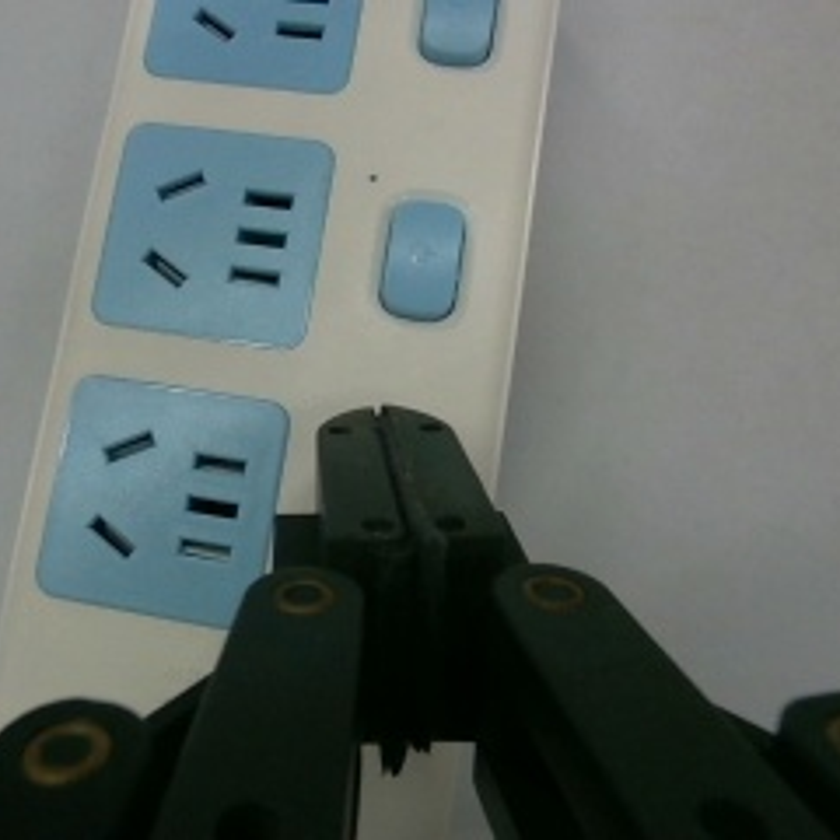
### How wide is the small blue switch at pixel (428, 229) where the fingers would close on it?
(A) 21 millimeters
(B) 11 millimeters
B

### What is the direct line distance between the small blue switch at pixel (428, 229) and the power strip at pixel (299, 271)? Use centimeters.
2.1 centimeters

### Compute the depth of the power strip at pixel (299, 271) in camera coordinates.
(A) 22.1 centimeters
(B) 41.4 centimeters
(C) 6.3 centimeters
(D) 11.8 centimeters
D

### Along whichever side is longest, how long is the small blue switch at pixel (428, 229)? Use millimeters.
18 millimeters

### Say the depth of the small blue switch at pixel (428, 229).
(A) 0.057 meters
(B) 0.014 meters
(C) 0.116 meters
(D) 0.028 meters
C

